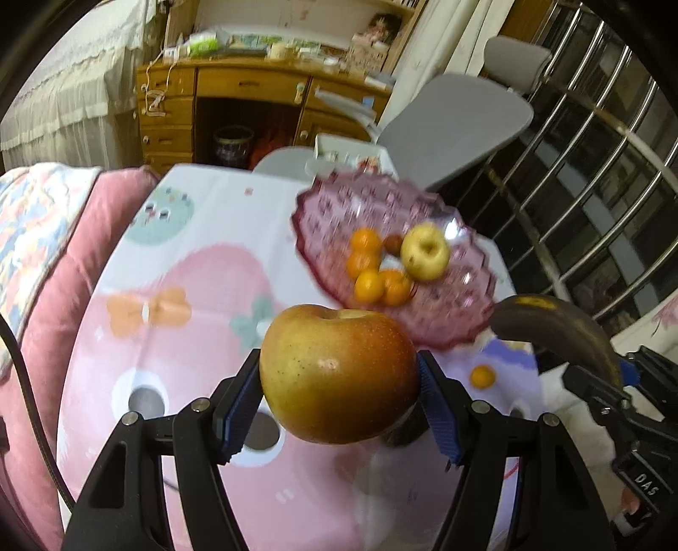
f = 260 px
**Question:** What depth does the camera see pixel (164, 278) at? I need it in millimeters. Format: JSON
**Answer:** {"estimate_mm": 250}

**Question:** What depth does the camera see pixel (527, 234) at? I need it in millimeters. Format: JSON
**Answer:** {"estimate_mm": 515}

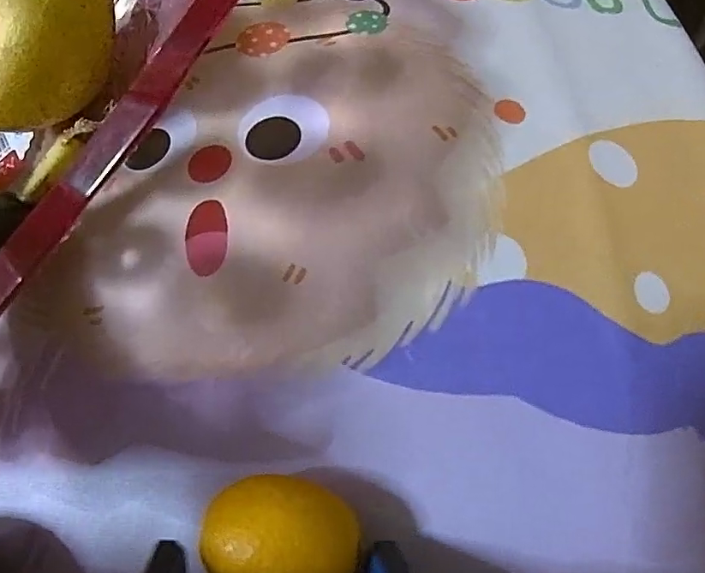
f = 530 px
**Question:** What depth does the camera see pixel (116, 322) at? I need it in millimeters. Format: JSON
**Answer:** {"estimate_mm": 146}

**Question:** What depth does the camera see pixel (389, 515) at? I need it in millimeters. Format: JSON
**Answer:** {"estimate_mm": 120}

